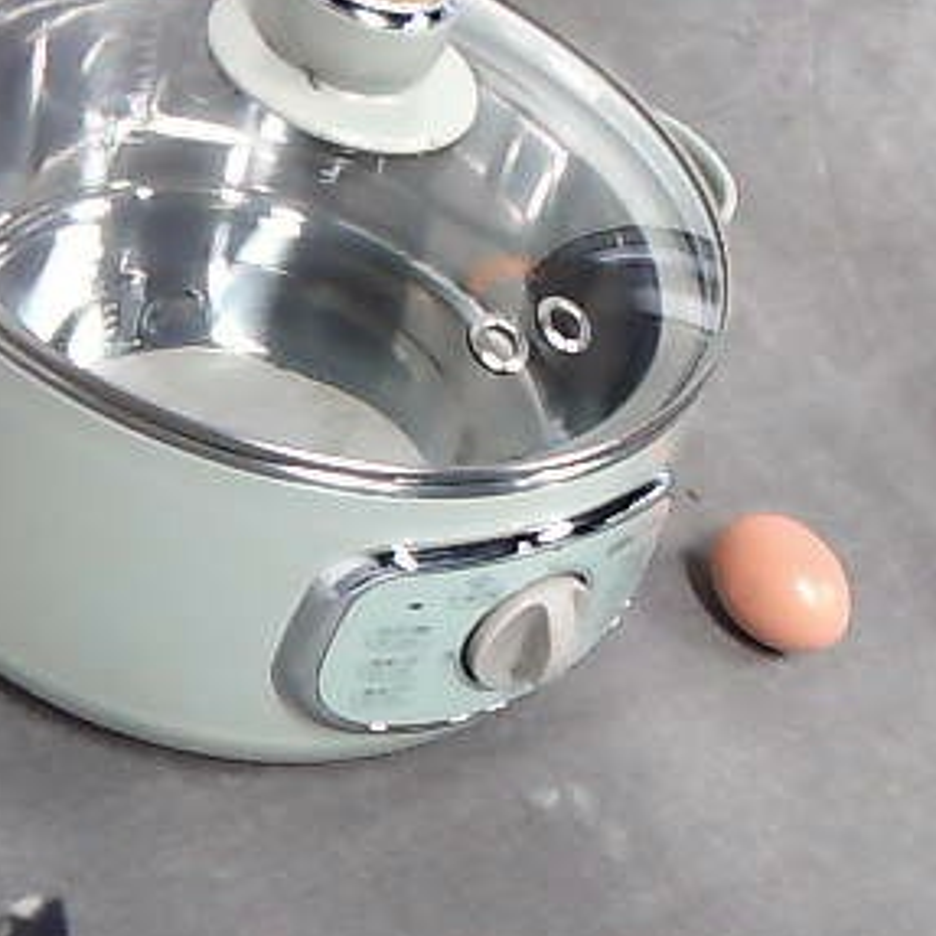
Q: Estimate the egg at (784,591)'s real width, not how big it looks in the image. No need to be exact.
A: 6 centimetres
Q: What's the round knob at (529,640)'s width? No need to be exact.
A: 4 centimetres
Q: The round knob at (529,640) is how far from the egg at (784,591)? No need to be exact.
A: 17 centimetres
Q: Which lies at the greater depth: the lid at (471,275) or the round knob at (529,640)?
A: the lid
